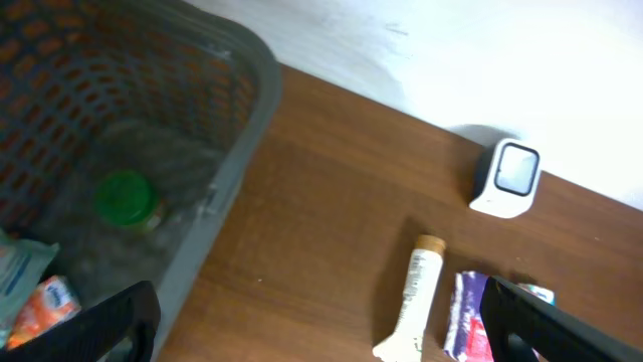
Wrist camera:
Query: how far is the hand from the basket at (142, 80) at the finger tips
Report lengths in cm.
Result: 43.4 cm.
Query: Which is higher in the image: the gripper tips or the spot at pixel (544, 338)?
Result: The gripper tips.
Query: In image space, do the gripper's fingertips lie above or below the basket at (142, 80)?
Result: Below.
